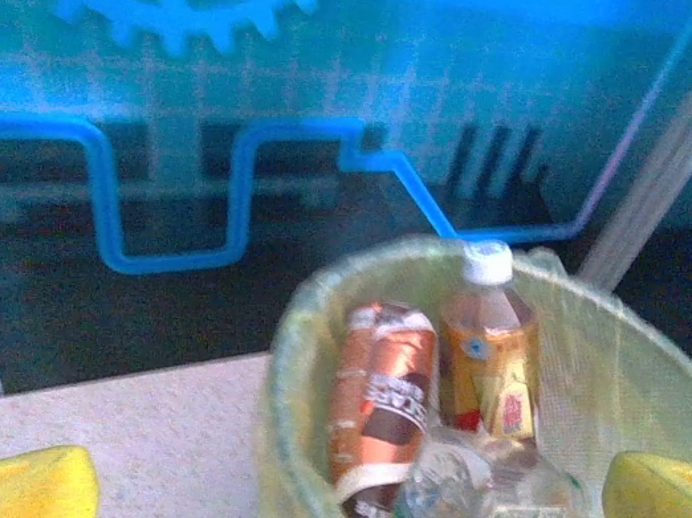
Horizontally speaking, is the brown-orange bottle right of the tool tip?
yep
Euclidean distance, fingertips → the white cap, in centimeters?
approximately 25.1 cm
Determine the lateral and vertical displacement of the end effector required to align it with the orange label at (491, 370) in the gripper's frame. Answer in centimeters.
right by 9.2 cm, down by 12.8 cm
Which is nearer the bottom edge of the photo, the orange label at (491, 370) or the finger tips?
the finger tips
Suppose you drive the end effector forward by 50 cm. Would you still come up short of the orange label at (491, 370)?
nope
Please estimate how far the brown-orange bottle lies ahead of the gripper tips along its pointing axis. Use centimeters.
approximately 21.6 cm
